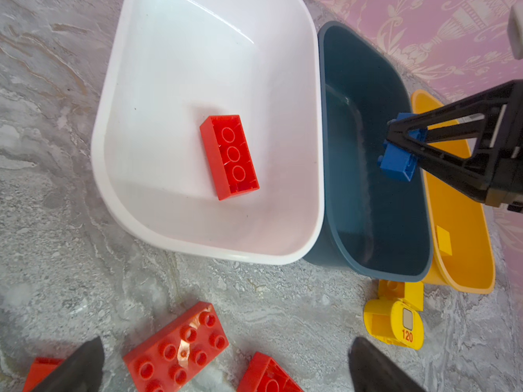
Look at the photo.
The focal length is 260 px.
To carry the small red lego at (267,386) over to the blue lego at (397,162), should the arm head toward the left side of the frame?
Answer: no
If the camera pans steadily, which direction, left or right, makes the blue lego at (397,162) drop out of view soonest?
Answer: left
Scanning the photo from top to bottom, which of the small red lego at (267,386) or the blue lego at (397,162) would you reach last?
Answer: the small red lego
